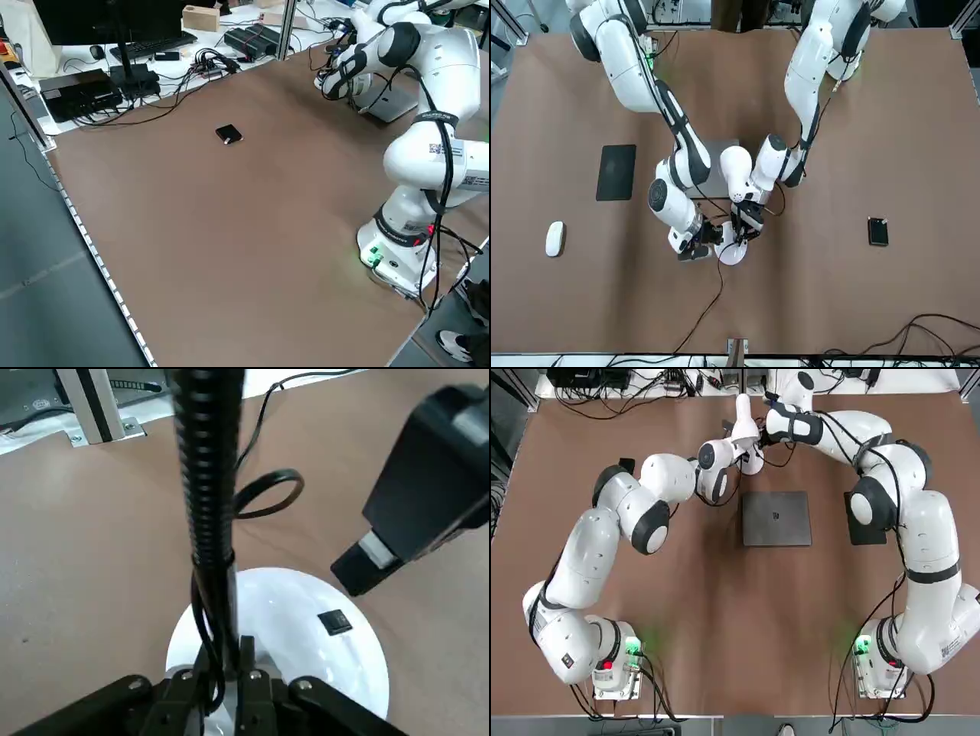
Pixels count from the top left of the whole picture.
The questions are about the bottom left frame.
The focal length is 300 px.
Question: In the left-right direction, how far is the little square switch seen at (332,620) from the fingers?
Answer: right by 0.066 m

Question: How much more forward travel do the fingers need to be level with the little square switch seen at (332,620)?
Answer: approximately 0.045 m

